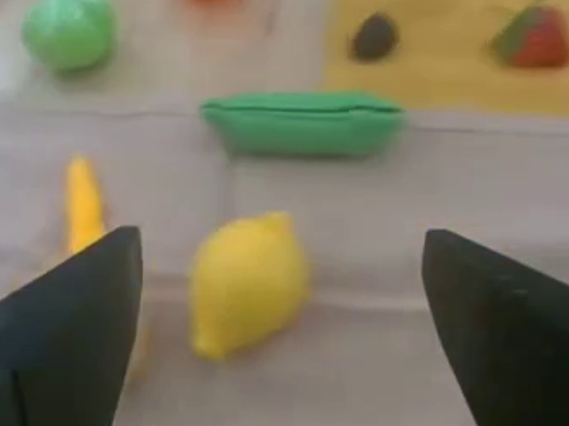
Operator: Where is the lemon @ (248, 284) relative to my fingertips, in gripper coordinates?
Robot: 0.6 cm left, 5.4 cm down, 7.8 cm forward.
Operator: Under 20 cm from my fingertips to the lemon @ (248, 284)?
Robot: Yes.
